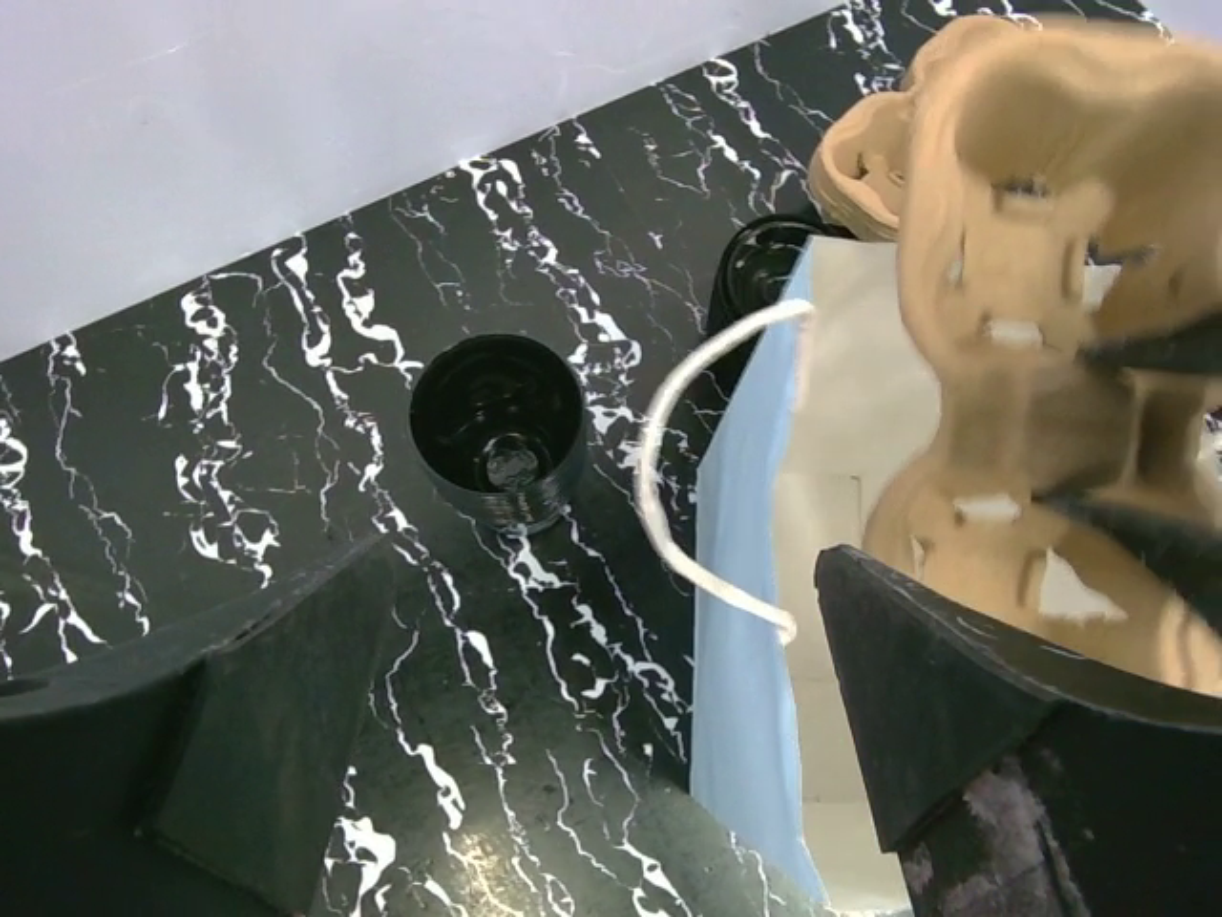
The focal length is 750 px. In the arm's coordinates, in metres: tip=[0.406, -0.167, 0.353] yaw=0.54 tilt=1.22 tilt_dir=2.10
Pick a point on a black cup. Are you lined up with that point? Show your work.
Black cup: pixel (499, 409)
Going straight down, the gripper lands at: (590, 681)
Offset right in the picture ≈ -0.057 m
Offset up in the picture ≈ 0.147 m
Picture right, in the arm's axes = (cos(yaw), sin(yaw)) = (cos(0.54), sin(0.54)) = (0.858, 0.514)
Picture up, in the arm's axes = (-sin(yaw), cos(yaw)) = (-0.514, 0.858)
Move = offset right × picture right + offset up × picture up = -0.057 × (0.858, 0.514) + 0.147 × (-0.514, 0.858) = (-0.124, 0.097) m
Goal = tip + move = (0.406, -0.167) + (-0.124, 0.097) = (0.282, -0.070) m
Length of the move = √((-0.124)² + 0.097²) = 0.157 m
Lined up (within 0.02 m)? 0.157 ≥ 0.02, so no
